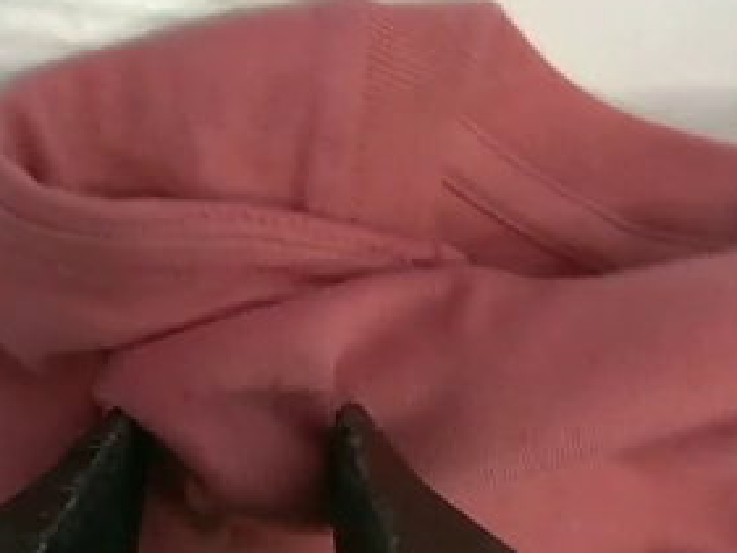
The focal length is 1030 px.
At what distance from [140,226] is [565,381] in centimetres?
6.8

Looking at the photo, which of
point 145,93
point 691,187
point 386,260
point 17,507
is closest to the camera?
point 17,507

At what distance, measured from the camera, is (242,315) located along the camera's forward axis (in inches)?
5.69

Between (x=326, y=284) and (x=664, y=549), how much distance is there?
0.081 meters

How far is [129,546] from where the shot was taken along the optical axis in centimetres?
13.4

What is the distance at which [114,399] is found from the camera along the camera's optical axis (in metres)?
0.139

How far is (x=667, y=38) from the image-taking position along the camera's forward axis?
184mm

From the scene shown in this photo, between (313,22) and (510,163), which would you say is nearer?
(313,22)

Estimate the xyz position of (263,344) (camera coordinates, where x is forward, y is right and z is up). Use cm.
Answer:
(14.3, -1.5, -1.0)

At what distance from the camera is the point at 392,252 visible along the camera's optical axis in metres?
0.155

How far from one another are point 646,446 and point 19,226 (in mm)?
106

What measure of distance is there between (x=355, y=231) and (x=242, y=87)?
27mm

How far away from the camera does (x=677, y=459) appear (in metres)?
0.176

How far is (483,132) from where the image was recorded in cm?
16.3

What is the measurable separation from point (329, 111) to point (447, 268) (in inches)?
1.22

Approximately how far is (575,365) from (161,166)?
6.9 cm

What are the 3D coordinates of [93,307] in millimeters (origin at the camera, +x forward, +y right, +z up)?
(135, -37, -4)

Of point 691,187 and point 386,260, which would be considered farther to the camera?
point 691,187

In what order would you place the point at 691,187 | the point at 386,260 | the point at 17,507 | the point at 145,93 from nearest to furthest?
the point at 17,507
the point at 145,93
the point at 386,260
the point at 691,187

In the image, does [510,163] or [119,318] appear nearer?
[119,318]

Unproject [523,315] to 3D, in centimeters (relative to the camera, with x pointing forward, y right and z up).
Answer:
(16.1, 2.4, -0.6)

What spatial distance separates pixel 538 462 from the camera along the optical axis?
0.158 m

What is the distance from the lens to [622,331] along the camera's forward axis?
6.35 inches
